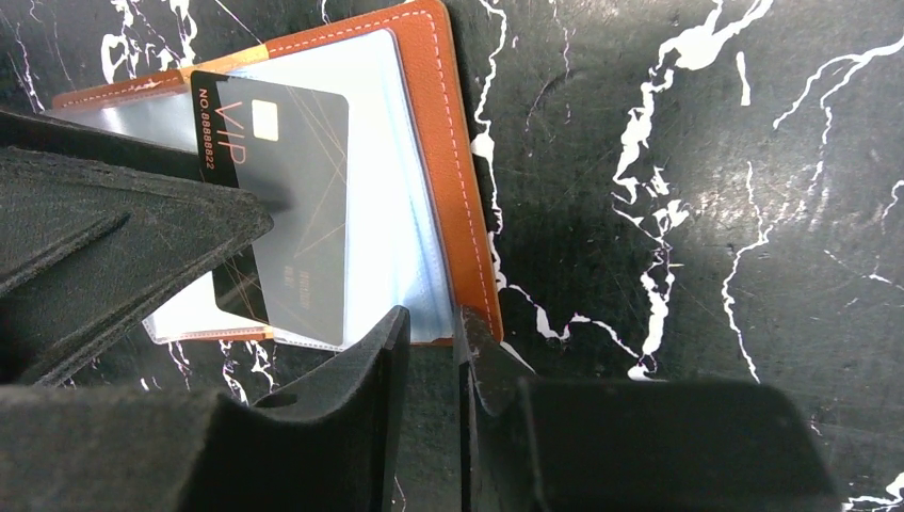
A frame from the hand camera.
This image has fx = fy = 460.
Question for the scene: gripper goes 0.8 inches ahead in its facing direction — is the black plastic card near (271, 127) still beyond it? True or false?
True.
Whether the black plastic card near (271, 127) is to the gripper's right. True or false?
False.
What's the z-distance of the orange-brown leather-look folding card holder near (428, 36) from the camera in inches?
4.8
